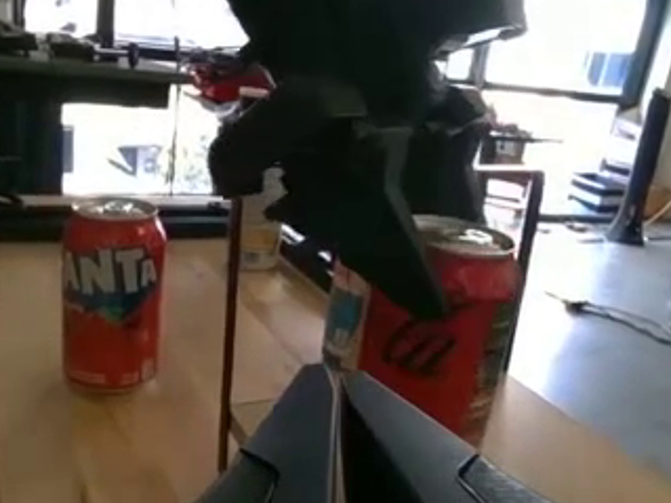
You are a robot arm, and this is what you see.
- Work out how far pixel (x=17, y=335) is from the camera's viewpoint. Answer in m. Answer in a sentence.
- Seen from the camera, pixel (x=17, y=335) lies at a depth of 0.501 m.
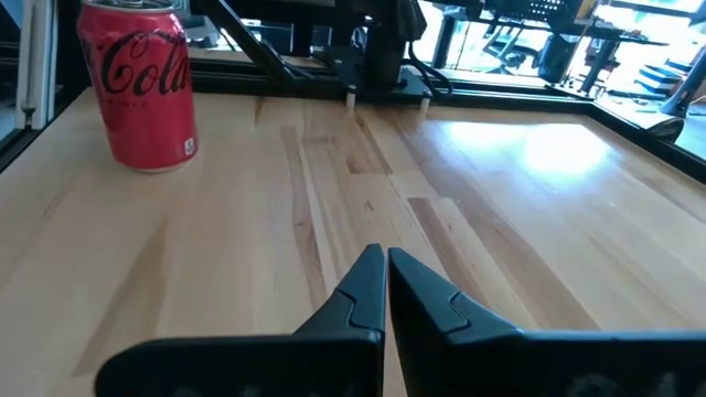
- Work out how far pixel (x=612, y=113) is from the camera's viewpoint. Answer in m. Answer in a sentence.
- Seen from the camera, pixel (x=612, y=113) lies at a depth of 0.572 m.
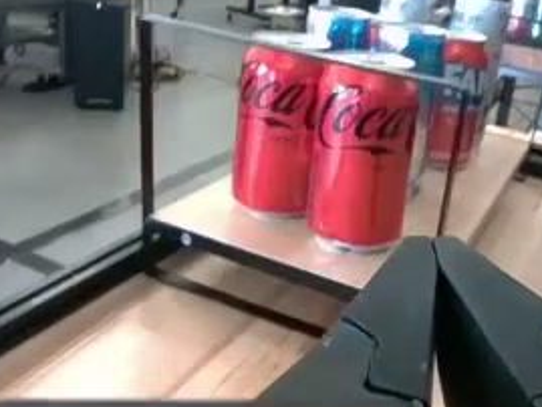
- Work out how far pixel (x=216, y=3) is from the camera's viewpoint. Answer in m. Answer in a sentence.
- Seen from the camera, pixel (x=216, y=3) lies at a depth of 4.229 m.
